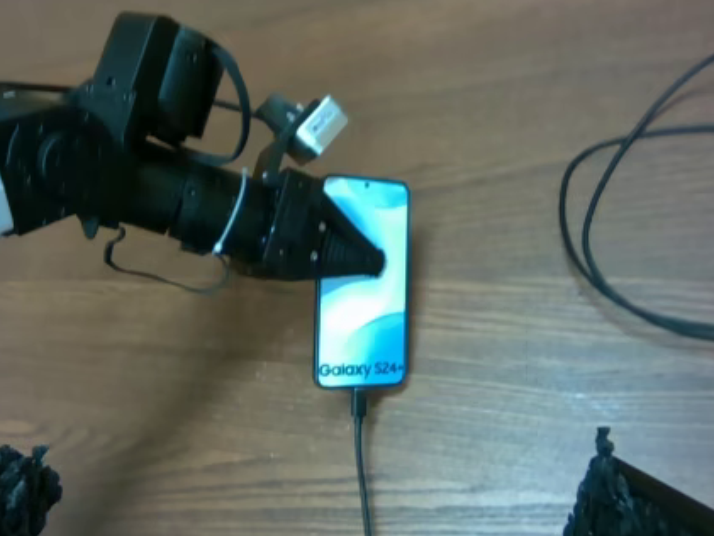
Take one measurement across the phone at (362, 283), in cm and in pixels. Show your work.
Physical size ≈ 15.9 cm
Opposite edges: (359, 387), (367, 178)
Size in the image = √((367 − 359)² + (387 − 178)²) = 209 px
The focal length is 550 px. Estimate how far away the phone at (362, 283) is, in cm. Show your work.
Depth = focal length × physical size ÷ size in the image = 550 × 15.9 ÷ 209 = 41.8 cm
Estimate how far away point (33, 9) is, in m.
0.765
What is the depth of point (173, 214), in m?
0.343
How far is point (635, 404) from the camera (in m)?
0.381
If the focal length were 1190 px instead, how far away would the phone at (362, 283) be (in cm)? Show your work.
Depth = focal length × physical size ÷ size in the image = 1190 × 15.9 ÷ 209 = 90.5 cm
